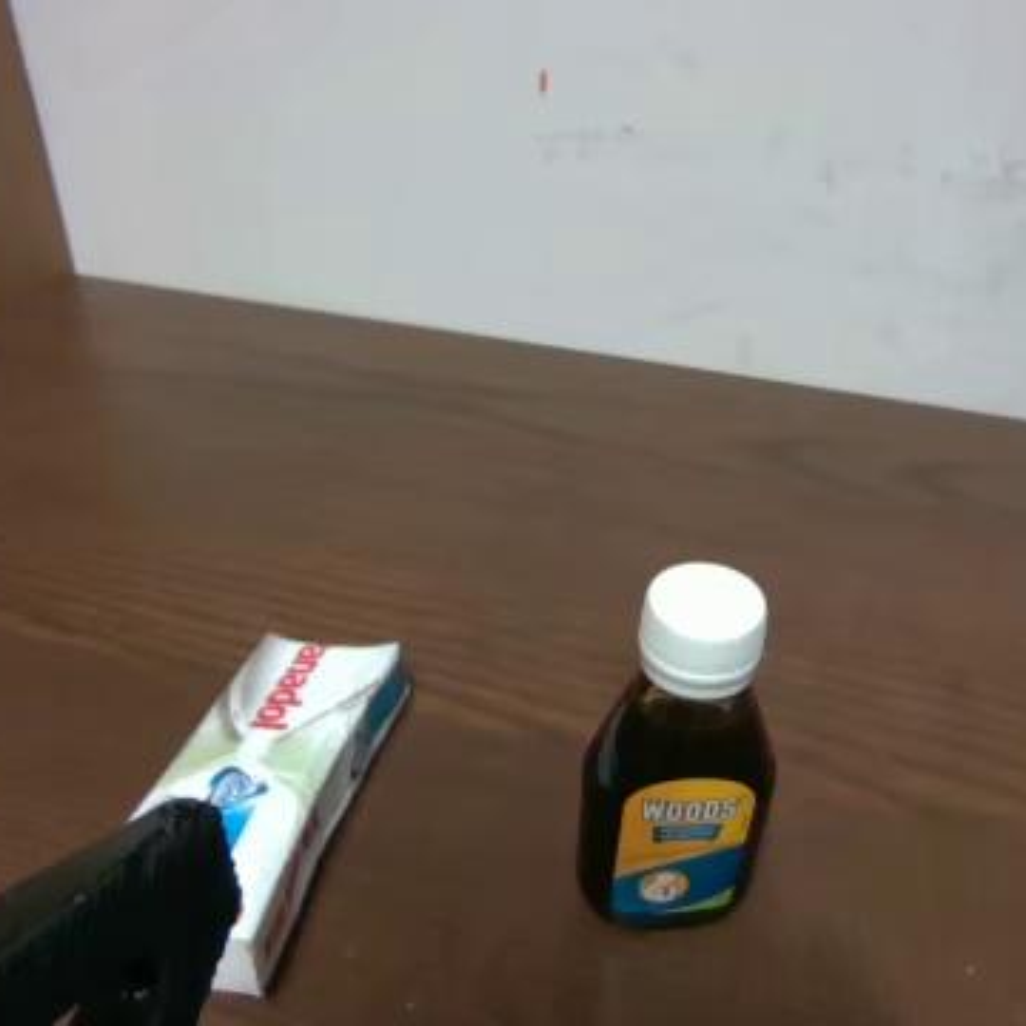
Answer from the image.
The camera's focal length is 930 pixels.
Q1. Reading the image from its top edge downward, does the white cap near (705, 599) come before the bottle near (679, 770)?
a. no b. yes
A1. b

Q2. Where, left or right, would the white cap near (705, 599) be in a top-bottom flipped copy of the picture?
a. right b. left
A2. a

